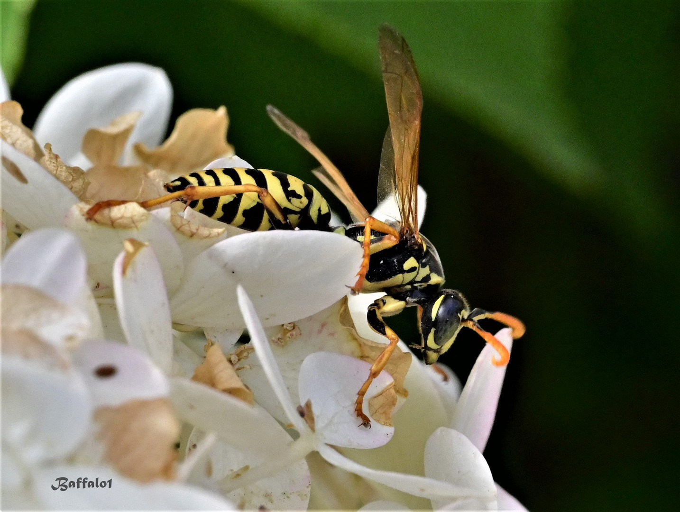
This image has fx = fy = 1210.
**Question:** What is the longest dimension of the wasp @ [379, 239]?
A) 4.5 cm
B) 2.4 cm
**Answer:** B)

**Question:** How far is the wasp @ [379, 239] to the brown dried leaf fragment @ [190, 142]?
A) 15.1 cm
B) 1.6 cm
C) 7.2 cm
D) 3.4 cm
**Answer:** B)

